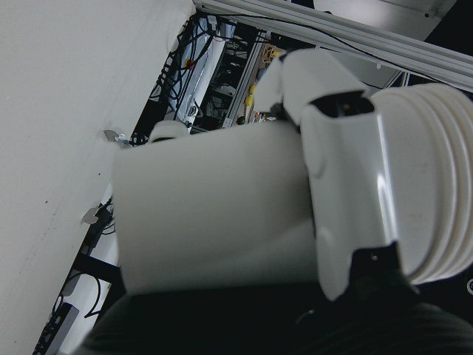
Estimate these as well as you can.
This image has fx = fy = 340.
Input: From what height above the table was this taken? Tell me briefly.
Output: The camera is at 26.3 centimeters.
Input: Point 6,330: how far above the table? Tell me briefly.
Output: Its height is 0.0 centimeters.
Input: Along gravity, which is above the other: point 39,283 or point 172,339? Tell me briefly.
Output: It's point 172,339.
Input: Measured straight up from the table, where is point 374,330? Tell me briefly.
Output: Its height is 29.2 centimeters.
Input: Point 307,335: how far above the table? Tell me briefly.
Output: It's 28.3 centimeters up.
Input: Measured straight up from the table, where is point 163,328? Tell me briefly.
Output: Its height is 25.1 centimeters.
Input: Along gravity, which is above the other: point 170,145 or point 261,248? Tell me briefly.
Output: It's point 261,248.
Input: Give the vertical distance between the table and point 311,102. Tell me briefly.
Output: Its height is 26.8 centimeters.
